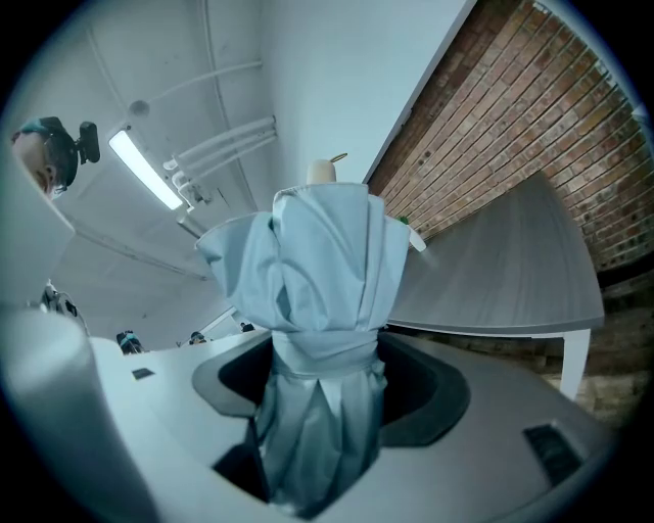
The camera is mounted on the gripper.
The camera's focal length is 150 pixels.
The distance from the camera to the surface at column 451, row 212 is 84.0 cm.
In camera coordinates, the surface at column 340, row 256 has a depth of 8.2 cm.
The distance from the camera to the surface at column 244, row 131 comes out to 132.7 cm.
Seen from the camera, of the surface at column 318, row 329 and the surface at column 223, row 315 the further one is the surface at column 223, row 315.
Measured from the camera, the closer of the surface at column 395, row 129 and the surface at column 326, row 218 is the surface at column 326, row 218.
